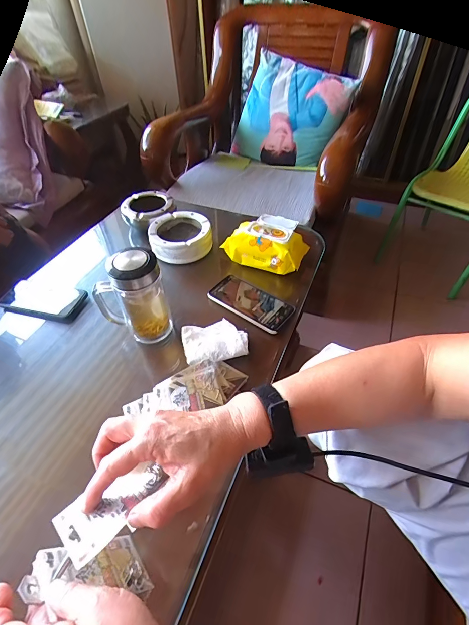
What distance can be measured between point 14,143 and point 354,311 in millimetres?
1373

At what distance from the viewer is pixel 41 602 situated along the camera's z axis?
0.261 m

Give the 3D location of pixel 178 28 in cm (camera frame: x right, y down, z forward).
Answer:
(-30.8, -156.6, 180.0)

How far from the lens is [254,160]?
1.377m

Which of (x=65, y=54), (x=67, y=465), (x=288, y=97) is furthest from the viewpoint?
(x=65, y=54)

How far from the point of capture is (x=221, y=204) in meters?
1.159

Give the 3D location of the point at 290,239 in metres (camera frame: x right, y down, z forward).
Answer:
(0.117, -0.153, 0.683)

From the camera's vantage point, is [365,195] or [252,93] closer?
[252,93]

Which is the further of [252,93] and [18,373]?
[252,93]

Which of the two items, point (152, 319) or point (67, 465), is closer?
point (67, 465)

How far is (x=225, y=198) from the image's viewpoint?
1.144m

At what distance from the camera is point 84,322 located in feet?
2.045

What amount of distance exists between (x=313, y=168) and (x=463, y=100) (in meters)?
0.709

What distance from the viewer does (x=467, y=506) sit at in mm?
354

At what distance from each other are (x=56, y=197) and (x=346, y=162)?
96.7 centimetres

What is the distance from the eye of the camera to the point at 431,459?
0.354 metres

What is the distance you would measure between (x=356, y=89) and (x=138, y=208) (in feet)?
2.947

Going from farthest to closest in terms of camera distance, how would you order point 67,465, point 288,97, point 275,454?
point 288,97
point 67,465
point 275,454

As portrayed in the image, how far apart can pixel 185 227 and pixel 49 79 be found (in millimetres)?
1469

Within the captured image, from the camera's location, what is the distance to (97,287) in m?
0.524

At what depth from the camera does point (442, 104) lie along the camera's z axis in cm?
139.9

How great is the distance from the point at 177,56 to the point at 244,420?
2.198 meters

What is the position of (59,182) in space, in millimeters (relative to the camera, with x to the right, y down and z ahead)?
(-623, -463, 1161)
